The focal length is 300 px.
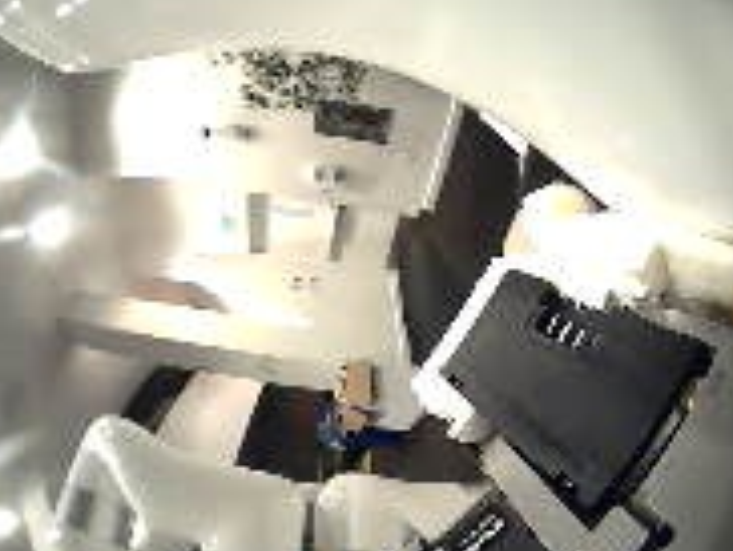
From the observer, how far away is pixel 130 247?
140.16 inches

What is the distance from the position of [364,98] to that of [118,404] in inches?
186.10

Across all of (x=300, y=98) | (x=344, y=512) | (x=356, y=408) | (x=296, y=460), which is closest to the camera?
(x=344, y=512)

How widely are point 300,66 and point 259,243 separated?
2565 millimetres

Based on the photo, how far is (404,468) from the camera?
2.614 metres

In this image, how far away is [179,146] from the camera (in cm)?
277.7

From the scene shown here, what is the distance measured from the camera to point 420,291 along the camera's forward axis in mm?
3123

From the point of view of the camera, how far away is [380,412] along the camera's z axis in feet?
8.402

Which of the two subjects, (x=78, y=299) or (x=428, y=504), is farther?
(x=78, y=299)

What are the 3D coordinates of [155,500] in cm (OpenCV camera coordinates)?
(-18.2, 19.2, 18.0)

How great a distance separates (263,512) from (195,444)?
164.43 inches

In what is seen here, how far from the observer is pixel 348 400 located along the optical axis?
2.471 m

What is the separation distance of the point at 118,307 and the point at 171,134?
2.064 metres

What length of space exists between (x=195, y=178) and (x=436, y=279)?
2.759 meters

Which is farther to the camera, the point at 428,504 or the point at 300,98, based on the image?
the point at 300,98

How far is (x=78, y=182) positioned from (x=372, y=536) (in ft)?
15.392

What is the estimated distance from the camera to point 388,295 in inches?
156.30

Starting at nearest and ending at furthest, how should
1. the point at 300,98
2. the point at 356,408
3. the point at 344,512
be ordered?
the point at 344,512 < the point at 300,98 < the point at 356,408

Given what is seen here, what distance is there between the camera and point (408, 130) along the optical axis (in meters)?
2.870

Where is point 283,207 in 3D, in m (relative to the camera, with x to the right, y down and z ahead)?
(-0.991, -0.849, 3.603)

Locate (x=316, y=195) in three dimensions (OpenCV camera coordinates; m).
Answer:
(-0.531, -0.878, 3.226)

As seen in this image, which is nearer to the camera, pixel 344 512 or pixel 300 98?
pixel 344 512

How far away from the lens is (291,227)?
3.760m
